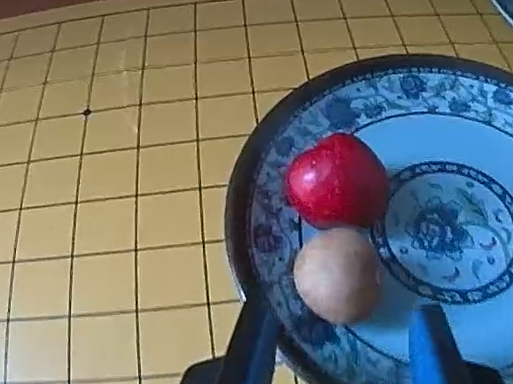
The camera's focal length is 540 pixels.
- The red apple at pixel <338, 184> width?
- Around 2.9 centimeters across.
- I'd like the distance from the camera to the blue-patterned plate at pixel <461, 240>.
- 18.1 centimeters.
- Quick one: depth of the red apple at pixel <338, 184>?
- Maybe 16.0 centimeters.
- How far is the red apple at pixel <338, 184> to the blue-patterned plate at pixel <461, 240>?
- 5.0 centimeters or so.
